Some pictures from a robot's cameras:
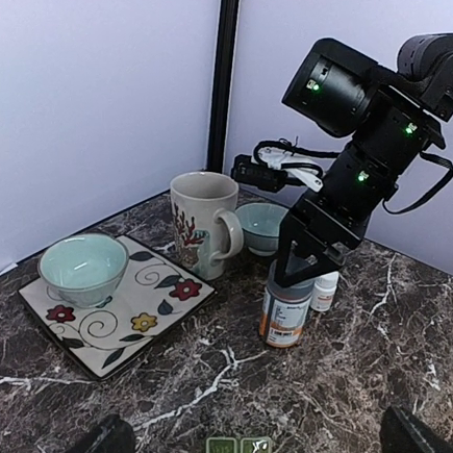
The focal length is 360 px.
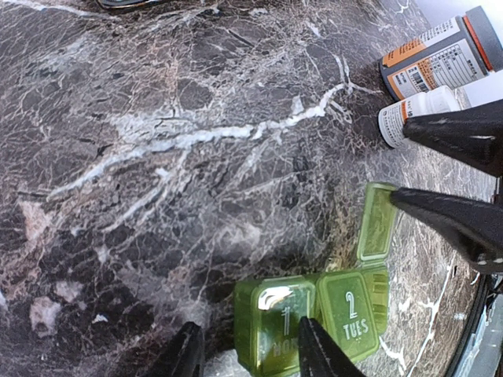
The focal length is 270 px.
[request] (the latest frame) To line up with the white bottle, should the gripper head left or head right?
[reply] Right.
